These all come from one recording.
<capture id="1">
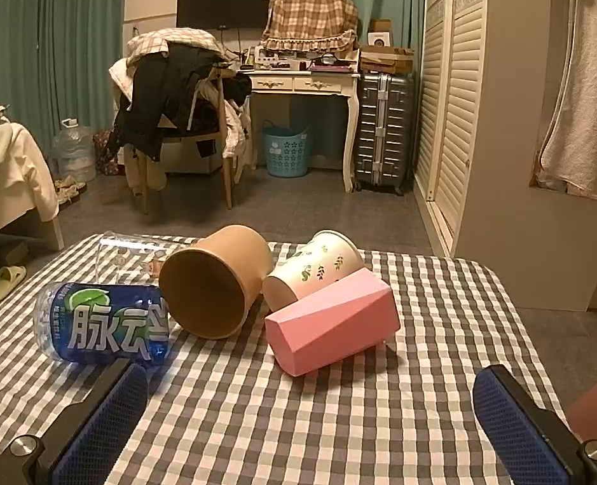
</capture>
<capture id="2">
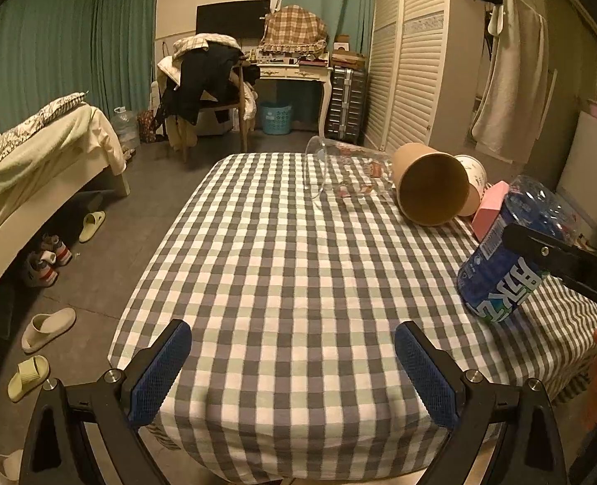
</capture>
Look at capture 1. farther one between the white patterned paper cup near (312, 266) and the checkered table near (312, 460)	white patterned paper cup
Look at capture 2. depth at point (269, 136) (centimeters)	223
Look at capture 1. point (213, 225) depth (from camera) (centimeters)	186
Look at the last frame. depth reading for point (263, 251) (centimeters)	21
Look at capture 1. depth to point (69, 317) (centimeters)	27
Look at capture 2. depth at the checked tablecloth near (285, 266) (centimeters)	20
